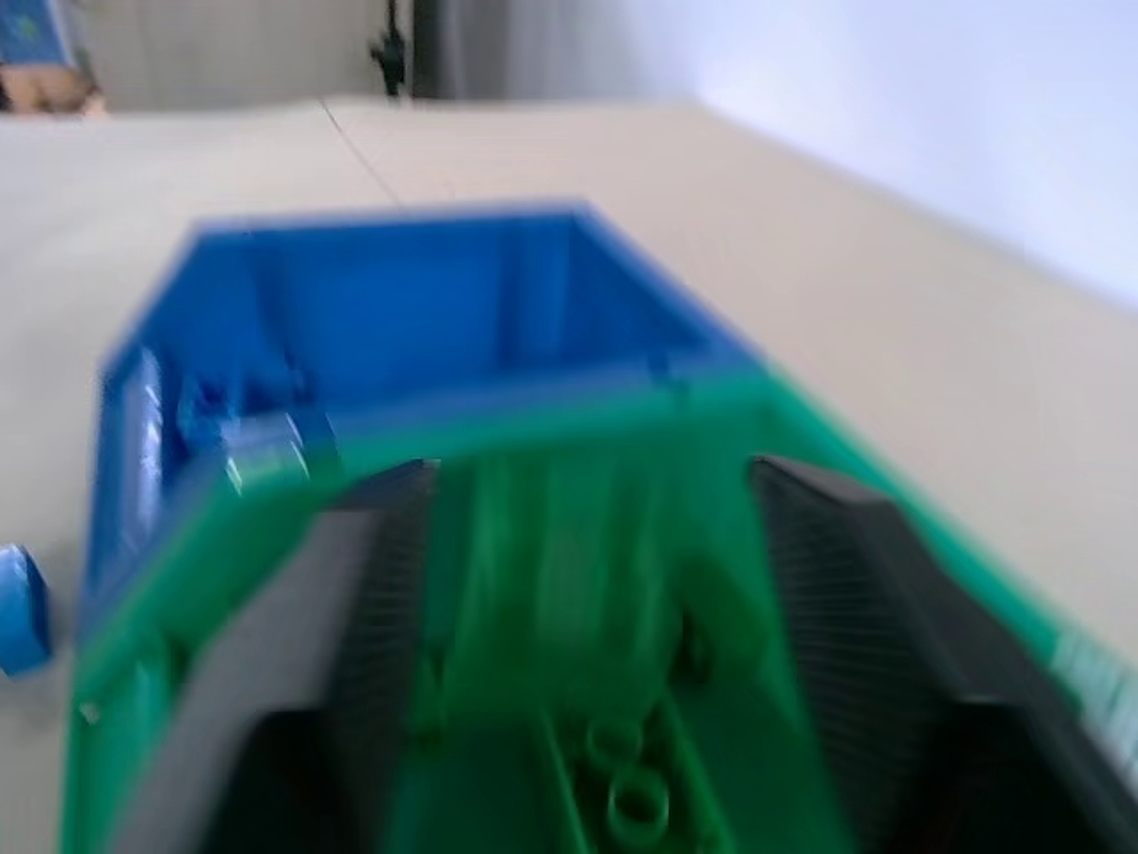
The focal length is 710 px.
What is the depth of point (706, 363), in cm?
19.4
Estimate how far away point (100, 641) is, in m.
0.14
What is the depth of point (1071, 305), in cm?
46.0
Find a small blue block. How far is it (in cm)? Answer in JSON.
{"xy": [29, 621], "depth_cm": 18.4}
